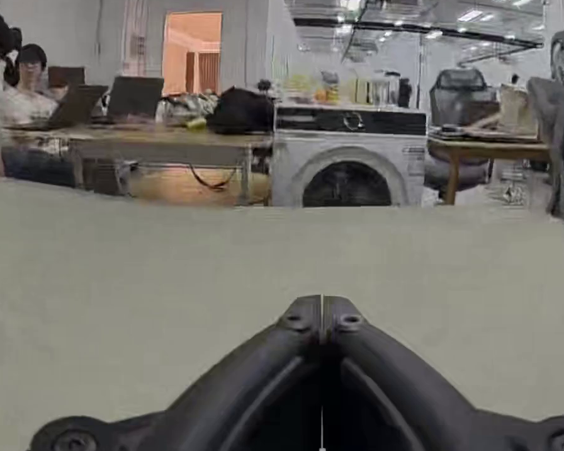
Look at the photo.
<question>Is pixel column 344, row 9 set back farther from the camera than pixel column 411, row 278?</question>
<answer>yes</answer>
<question>Is pixel column 21, row 203 set back farther from the camera than pixel column 368, row 172?</question>
<answer>no</answer>
<question>Is pixel column 149, row 141 set back farther from the camera than pixel column 456, row 344?</question>
<answer>yes</answer>
<question>What depth does the camera see pixel column 397, row 319 at?</question>
<answer>49.1 centimeters</answer>
<question>Could you tell me how far apart pixel column 368, row 172 and pixel column 21, row 203 really are?</question>
<answer>118.9 centimeters</answer>
<question>Roughly how far is pixel column 149, row 141 from pixel column 411, row 278 in the actual scene?</question>
<answer>89.9 centimeters</answer>
